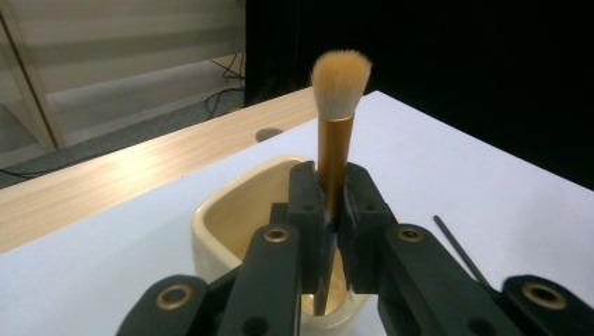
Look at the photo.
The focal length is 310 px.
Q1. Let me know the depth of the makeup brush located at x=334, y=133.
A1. ~82mm

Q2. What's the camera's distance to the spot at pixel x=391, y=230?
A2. ~73mm

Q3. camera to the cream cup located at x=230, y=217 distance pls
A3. ~160mm

